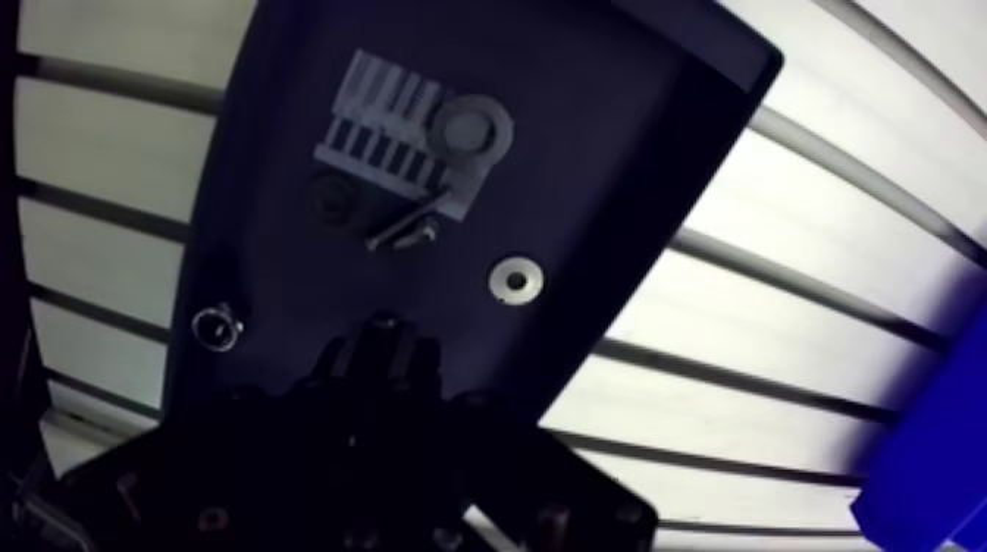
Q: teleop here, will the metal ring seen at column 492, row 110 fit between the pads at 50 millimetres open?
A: Yes.
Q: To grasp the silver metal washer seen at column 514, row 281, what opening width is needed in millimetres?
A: 17 millimetres.
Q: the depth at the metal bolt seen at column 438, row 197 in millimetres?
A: 166 millimetres.
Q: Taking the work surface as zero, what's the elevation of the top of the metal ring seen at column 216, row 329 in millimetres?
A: 19 millimetres.
